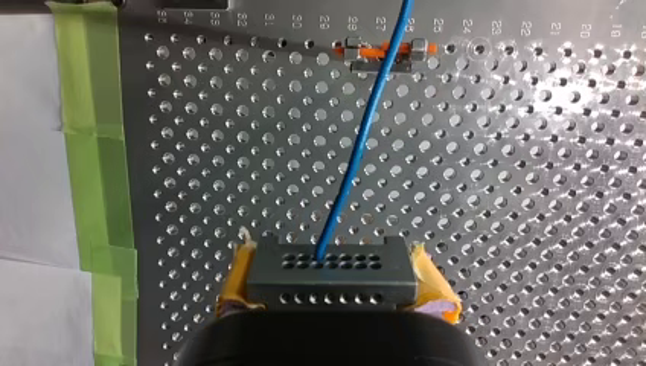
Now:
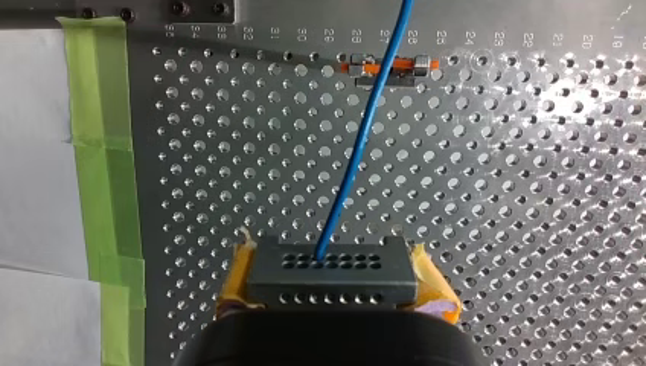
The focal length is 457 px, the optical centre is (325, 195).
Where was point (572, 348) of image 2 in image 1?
[565, 339]
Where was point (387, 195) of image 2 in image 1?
[382, 186]
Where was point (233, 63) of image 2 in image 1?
[227, 50]
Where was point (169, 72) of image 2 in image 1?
[162, 59]
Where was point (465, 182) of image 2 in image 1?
[461, 172]
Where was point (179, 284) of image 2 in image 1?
[171, 274]
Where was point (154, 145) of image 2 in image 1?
[146, 134]
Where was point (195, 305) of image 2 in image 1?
[188, 296]
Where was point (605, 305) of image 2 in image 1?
[600, 296]
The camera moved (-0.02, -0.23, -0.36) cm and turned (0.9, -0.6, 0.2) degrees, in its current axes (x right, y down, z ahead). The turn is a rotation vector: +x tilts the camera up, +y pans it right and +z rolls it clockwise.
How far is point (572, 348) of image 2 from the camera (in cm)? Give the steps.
Match in image 1: (565, 339)
Lens distortion: small
Without the rotation = (565, 339) rotated by (-0.9, 0.6, -0.2) degrees = (573, 347)
Disparity in x = 573 - 572 = 1 px, too small to triangulate
Depth ≈ 37.6 cm
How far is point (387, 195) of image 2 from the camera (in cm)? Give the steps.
Match in image 1: (382, 186)
Lens distortion: small
Without the rotation = (382, 186) rotated by (-0.9, 0.6, -0.2) degrees = (387, 193)
Disparity in y = 193 - 195 = -2 px, too small to triangulate
Depth ≈ 36.0 cm
